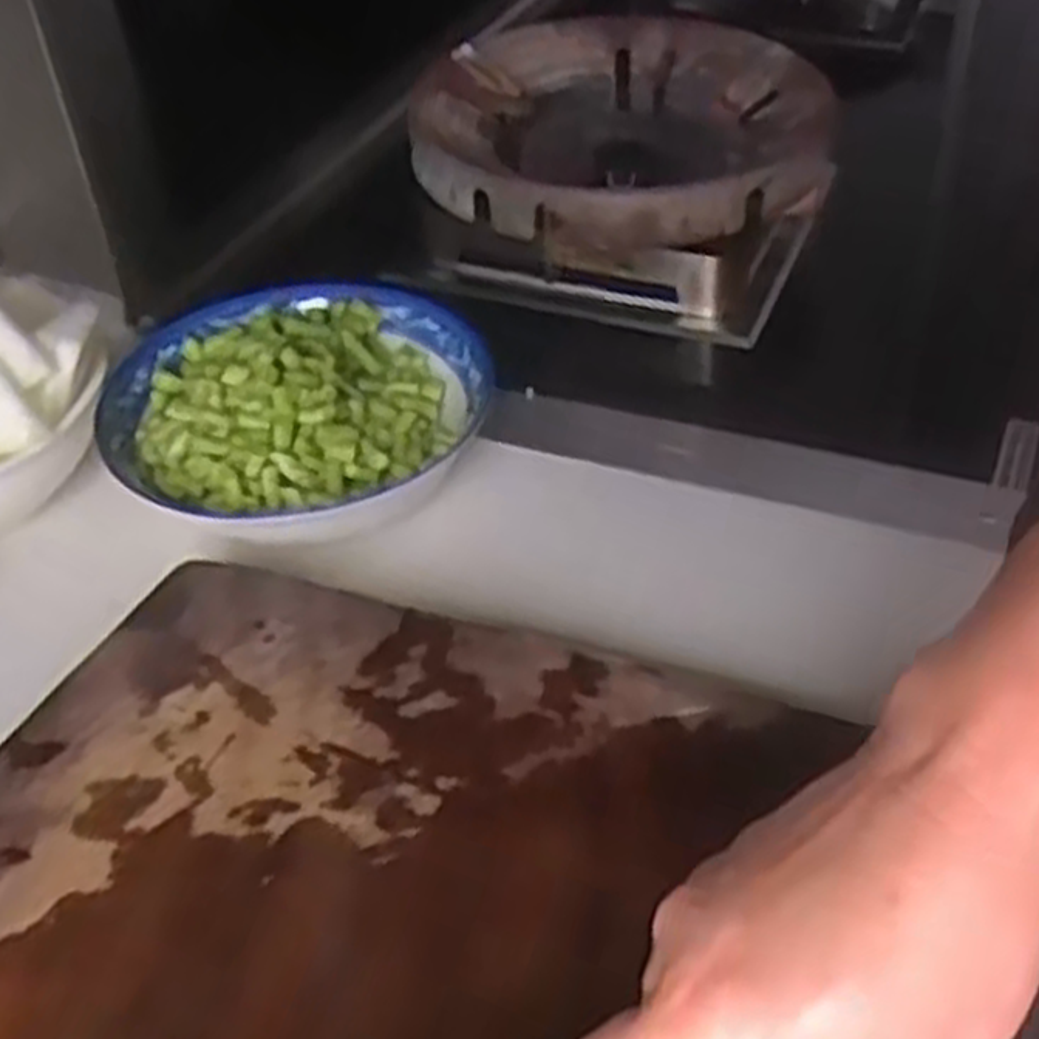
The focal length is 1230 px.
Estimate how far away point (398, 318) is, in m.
0.557
